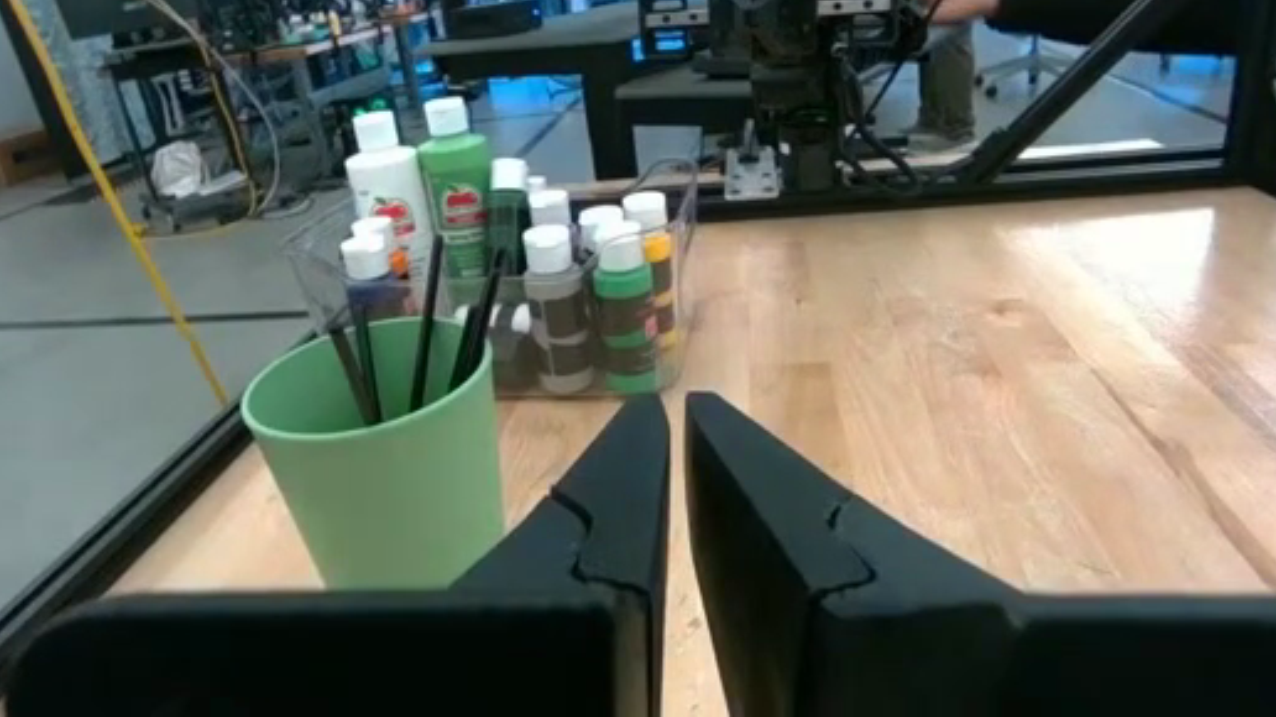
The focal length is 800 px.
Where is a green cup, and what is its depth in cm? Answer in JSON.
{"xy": [391, 485], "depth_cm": 25.0}
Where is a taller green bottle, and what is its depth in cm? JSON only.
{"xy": [456, 156], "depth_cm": 53.6}
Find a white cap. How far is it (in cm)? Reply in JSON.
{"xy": [550, 260], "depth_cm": 45.6}
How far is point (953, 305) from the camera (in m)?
0.530
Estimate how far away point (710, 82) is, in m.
1.073
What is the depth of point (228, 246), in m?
3.835
